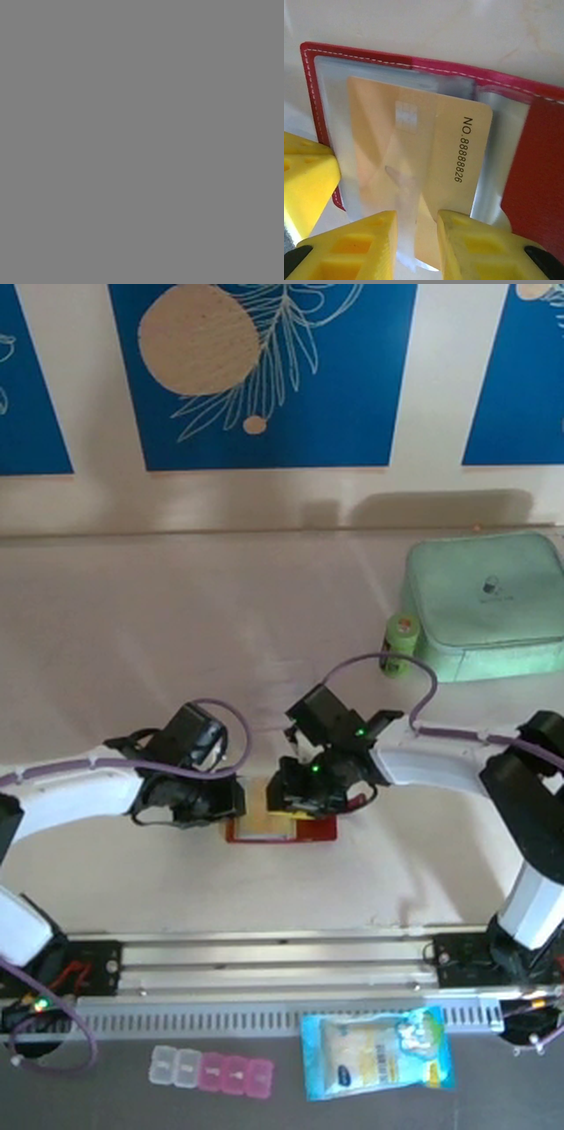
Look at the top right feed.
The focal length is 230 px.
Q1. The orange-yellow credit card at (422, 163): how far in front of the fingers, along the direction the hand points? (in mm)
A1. 9 millimeters

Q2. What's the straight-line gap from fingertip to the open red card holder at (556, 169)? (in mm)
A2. 55 millimeters

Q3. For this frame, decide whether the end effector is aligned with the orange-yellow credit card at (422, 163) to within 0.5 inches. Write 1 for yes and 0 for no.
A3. 0

